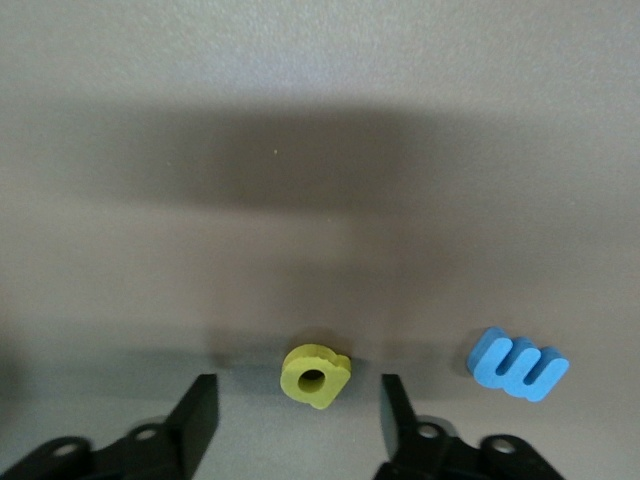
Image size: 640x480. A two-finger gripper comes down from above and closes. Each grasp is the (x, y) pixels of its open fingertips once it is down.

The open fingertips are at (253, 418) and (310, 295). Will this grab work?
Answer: No

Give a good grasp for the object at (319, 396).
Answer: [[256, 373], [374, 370]]

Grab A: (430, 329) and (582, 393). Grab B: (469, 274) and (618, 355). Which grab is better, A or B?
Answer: A

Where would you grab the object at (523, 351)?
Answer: [[483, 400], [543, 316]]

